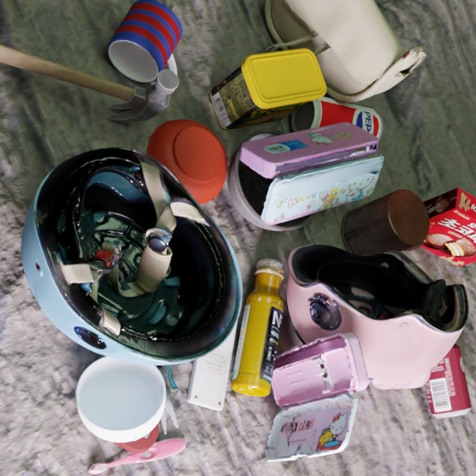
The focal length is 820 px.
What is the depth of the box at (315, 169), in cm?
113.4
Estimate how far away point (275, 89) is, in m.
1.123
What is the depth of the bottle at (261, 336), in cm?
111.1
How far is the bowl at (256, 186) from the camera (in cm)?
115.0
